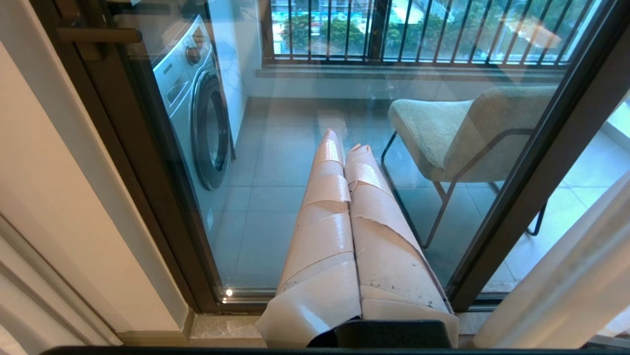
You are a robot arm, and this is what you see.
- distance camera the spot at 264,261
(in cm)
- About 101.0cm
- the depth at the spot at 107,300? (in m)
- About 0.887m
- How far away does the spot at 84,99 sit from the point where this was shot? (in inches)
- About 21.5in
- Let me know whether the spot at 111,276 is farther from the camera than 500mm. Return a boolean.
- True
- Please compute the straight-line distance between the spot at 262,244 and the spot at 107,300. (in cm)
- About 45.5cm
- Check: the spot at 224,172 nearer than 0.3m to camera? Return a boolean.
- False
